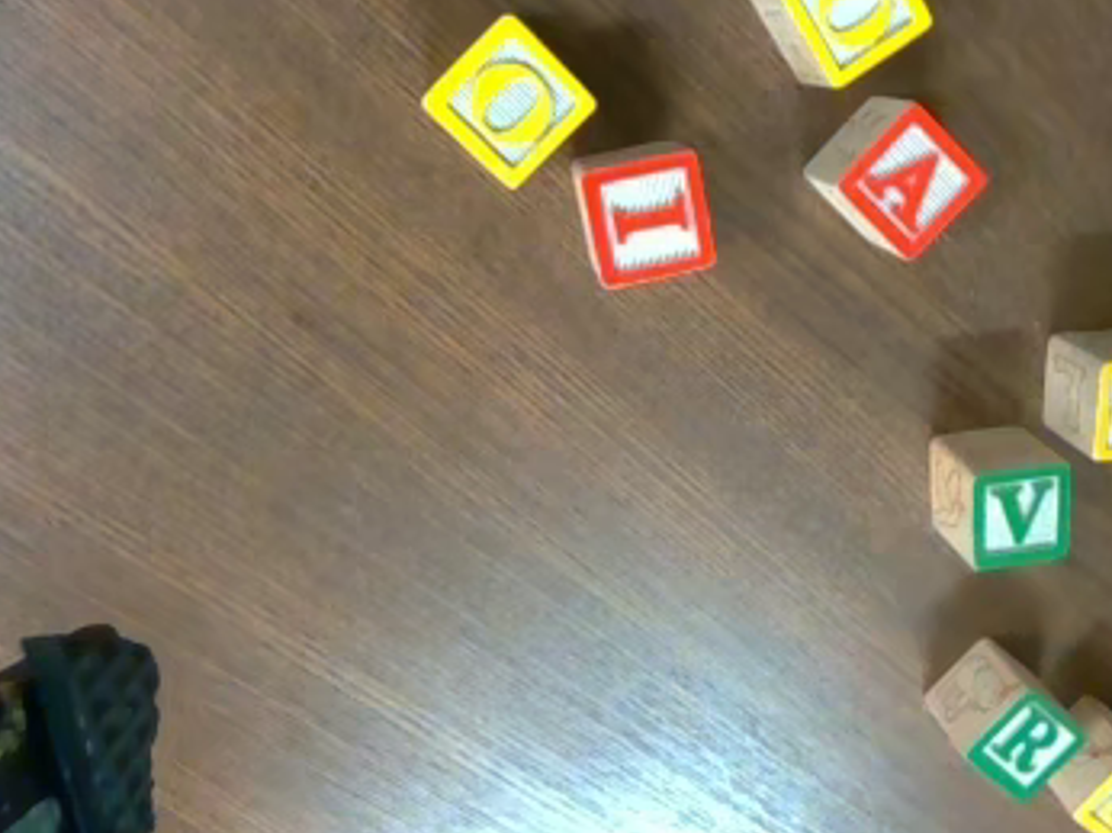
Edge to edge, the yellow-faced cube at (506, 101) spans three centimetres.
The z-distance from the camera to the yellow-faced cube at (506, 101) is twenty-five centimetres.
